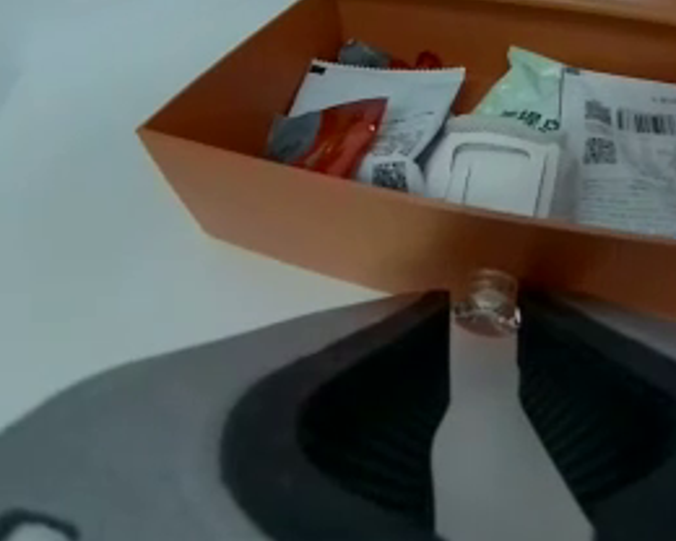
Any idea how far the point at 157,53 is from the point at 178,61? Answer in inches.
1.0 inches
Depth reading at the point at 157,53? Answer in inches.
11.5 inches
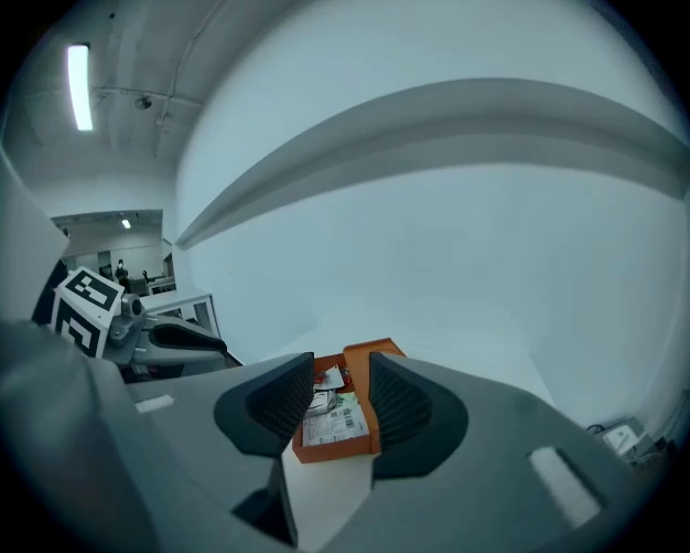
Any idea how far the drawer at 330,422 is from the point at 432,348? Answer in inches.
15.7 inches
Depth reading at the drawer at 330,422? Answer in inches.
10.6 inches
